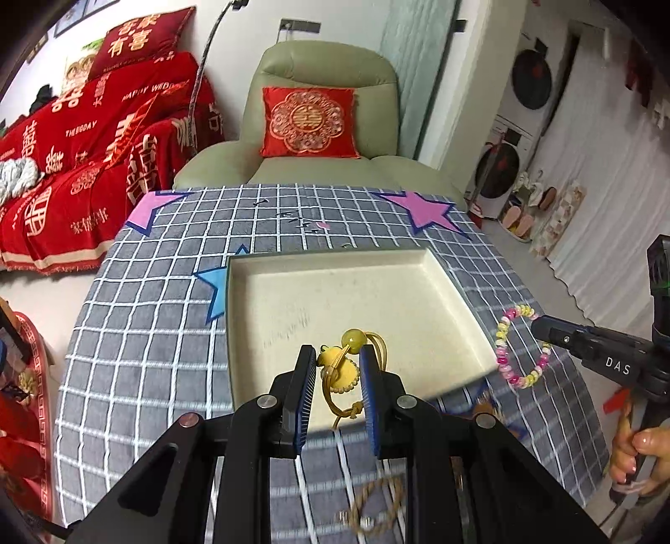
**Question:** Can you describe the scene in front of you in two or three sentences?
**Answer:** A table with a grey checked cloth and star shapes holds a shallow cream tray, a beaded bracelet and a yellow item on a cord near the dark gripper jaws. Behind it are a green armchair with a red cushion and a sofa draped in red patterned fabric. On the right, a hand holds a black device, with stacked laundry machines and a pale curtain further back.

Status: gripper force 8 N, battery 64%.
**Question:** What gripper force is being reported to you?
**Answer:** 8 N

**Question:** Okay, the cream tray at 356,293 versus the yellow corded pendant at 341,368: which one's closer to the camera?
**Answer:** The yellow corded pendant.

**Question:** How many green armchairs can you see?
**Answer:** Just one

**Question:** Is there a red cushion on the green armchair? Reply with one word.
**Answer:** Yes

